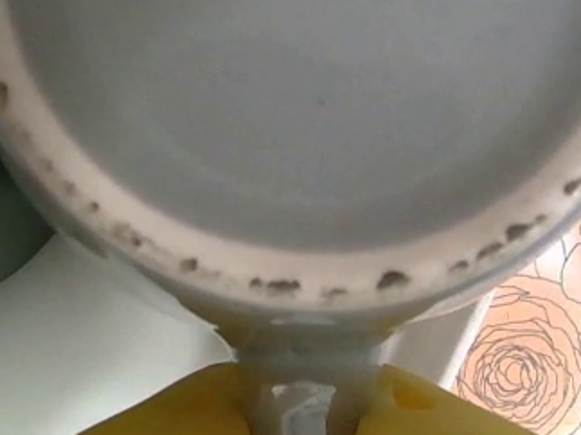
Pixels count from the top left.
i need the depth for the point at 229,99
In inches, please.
Maybe 2.1 inches.
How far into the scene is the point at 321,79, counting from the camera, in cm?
Roughly 5.3 centimetres.
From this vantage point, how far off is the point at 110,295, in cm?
15.2 centimetres, roughly.
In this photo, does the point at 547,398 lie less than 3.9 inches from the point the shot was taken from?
No.
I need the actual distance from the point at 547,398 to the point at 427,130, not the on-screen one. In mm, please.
Looks like 125 millimetres.
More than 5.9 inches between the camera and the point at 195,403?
No.
